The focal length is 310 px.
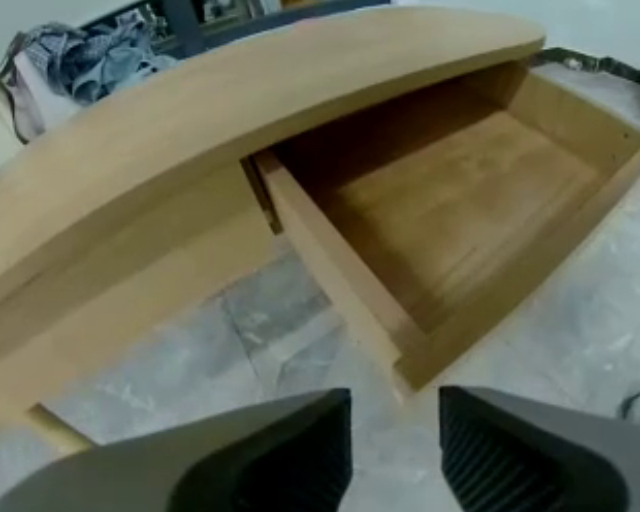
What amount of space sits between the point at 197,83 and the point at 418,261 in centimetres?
33.1

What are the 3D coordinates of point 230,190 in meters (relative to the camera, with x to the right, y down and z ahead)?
(-0.064, -0.045, 0.217)

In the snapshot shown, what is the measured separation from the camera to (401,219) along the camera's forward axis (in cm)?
26.3

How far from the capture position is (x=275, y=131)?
199 mm

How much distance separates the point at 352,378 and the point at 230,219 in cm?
38.5

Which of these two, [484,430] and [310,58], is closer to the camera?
[484,430]

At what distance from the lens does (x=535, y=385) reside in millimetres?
418

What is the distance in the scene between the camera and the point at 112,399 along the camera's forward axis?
59.2cm

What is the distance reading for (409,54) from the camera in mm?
247

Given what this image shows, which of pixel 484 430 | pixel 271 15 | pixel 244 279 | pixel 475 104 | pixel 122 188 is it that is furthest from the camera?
pixel 271 15

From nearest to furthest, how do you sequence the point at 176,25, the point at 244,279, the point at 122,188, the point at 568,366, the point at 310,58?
the point at 122,188 → the point at 310,58 → the point at 568,366 → the point at 244,279 → the point at 176,25

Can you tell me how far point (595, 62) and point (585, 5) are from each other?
336 mm

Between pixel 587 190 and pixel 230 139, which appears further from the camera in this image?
pixel 587 190

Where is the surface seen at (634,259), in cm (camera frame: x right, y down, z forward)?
(68.0, 2.4, 47.0)

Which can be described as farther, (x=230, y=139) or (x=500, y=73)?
(x=500, y=73)

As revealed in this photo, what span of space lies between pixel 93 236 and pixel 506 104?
45.0cm

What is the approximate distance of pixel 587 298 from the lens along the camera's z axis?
1.534 ft

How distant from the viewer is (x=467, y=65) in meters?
0.224

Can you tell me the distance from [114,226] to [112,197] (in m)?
0.019

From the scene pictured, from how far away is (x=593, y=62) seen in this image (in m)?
1.090

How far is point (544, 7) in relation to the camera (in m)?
1.010

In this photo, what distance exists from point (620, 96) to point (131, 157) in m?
1.851

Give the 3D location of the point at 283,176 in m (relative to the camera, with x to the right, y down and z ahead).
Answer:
(-0.026, -0.055, 0.215)
